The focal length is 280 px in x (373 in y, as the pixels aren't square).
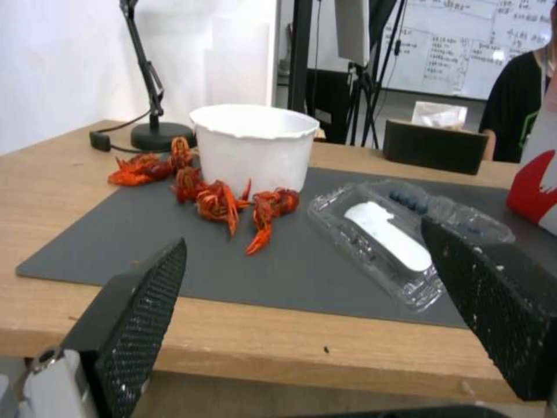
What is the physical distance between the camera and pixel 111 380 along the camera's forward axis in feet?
0.22

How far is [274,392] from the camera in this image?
1.11m

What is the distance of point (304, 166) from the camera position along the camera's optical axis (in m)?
0.49

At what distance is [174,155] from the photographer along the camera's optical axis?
0.54 m

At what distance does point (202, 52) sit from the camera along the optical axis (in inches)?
30.86

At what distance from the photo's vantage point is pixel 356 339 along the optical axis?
0.25m

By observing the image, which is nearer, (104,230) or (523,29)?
(104,230)

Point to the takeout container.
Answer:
(464, 219)

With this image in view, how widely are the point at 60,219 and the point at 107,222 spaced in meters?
0.07

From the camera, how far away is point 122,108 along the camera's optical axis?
0.83 m

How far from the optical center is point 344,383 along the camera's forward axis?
237mm

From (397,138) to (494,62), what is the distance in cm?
249.2

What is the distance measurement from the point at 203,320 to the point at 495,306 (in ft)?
0.74

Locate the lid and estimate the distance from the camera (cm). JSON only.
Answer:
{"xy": [384, 237], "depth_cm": 35.2}

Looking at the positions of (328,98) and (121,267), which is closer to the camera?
(121,267)

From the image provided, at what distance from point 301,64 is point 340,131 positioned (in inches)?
67.99

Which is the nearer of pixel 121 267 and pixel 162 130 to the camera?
pixel 121 267

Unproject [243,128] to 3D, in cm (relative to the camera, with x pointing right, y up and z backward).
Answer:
(-7.2, 13.4, -59.9)

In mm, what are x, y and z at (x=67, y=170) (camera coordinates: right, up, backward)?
(-384, 57, -512)
